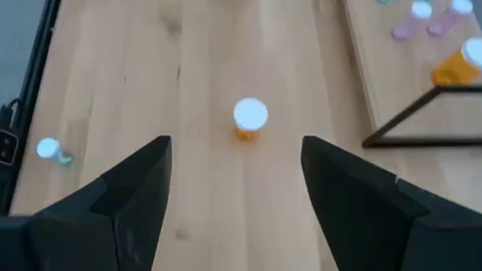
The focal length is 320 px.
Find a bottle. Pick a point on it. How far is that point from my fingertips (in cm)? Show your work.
Where the fingertips would meet: at (236, 146), depth ≈ 10.9 cm
Bottle: at (250, 118), depth ≈ 41.7 cm
Forward = object depth − fingertip depth = 41.7 − 10.9 = 30.8 cm
Right of the fingertips ≈ 4.9 cm
Down from the fingertips ≈ 1.5 cm
Distance = √(forward² + right² + down²) = √(30.8² + 4.9² + 1.5²) = 31.2 cm
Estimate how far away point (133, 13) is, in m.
0.583
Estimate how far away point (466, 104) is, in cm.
43.6
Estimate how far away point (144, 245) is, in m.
0.075
